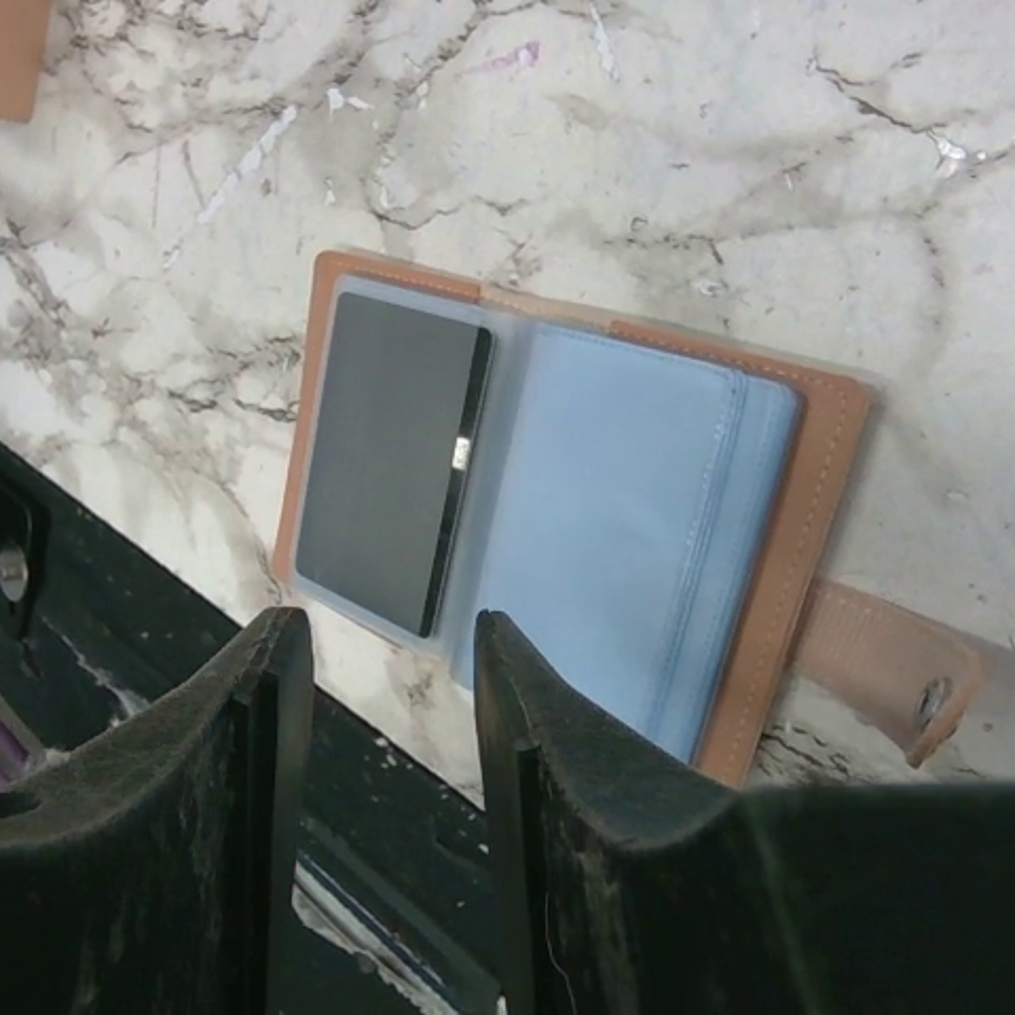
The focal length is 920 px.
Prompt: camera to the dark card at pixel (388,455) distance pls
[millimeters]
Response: About 252 millimeters.

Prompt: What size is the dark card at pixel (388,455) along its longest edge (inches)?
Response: 3.3 inches or so.

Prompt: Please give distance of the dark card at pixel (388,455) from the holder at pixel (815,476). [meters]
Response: I get 0.113 meters.

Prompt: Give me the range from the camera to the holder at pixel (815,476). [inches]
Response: That's 7.1 inches.

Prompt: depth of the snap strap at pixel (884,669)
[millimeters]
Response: Approximately 182 millimeters.

